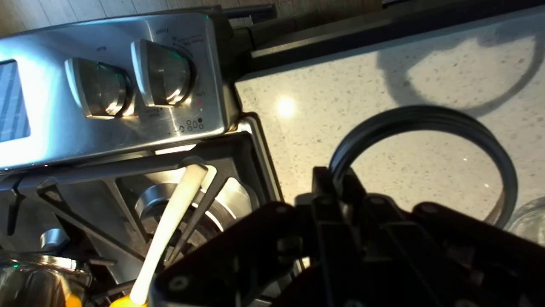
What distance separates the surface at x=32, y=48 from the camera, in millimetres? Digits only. 316
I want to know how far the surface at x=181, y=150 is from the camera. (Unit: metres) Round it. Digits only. 0.30
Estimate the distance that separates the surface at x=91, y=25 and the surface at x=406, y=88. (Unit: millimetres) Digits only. 291
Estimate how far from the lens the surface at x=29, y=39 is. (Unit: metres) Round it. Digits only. 0.32
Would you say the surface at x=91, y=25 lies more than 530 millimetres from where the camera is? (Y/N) N
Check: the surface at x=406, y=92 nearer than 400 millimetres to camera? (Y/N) Y
